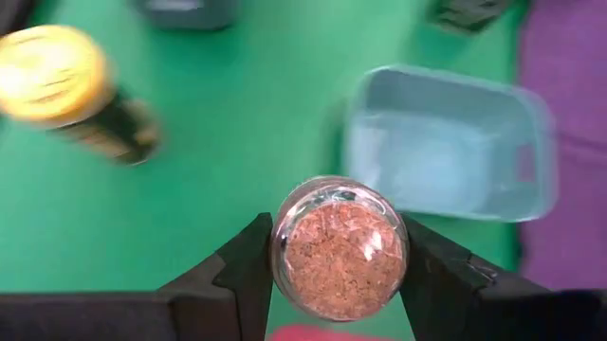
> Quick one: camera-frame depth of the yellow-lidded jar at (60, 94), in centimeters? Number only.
14.6
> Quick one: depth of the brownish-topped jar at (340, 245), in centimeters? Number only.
7.6
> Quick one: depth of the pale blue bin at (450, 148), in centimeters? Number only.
28.5
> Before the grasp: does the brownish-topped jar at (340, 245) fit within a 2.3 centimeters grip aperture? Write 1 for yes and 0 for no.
0
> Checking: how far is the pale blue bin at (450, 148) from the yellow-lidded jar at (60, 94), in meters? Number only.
0.289
